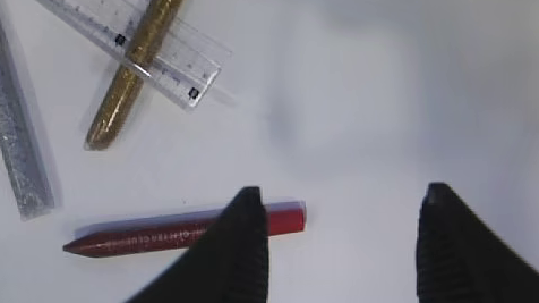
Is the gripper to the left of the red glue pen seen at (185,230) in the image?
no
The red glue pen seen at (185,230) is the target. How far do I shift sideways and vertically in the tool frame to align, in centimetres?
8.2 cm to the left, then 12.5 cm down
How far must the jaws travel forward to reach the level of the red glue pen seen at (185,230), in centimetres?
14.6 cm
